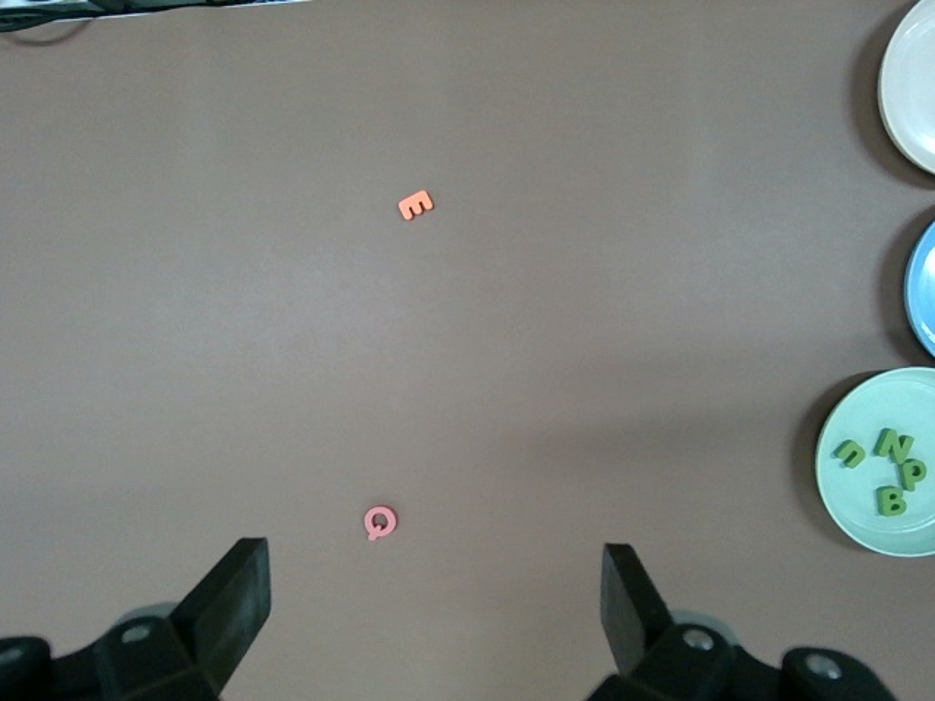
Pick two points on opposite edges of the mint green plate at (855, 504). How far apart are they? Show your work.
Physical size ≈ 18.1 cm
Edge pixels: (874, 377), (874, 551)
Size in the image = 551 - 377 = 174 px
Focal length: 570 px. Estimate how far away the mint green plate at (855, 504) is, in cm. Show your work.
Depth = focal length × physical size / size in the image = 570 × 18.1 / 174 = 59.3 cm
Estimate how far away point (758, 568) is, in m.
0.609
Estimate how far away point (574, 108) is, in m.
0.584
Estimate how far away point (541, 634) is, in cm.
61.2
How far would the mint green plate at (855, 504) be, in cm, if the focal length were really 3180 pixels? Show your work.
Depth = focal length × physical size / size in the image = 3180 × 18.1 / 174 = 330.8 cm
